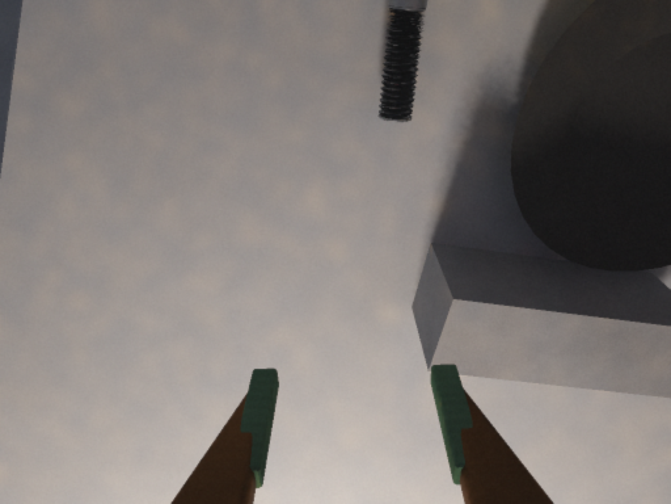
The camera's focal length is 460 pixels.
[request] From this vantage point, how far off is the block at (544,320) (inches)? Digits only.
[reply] 8.6
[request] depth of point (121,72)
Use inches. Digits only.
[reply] 8.4
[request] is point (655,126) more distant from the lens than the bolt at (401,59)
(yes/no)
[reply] yes
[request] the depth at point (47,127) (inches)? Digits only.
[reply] 8.9
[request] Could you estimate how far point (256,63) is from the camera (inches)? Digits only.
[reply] 8.3
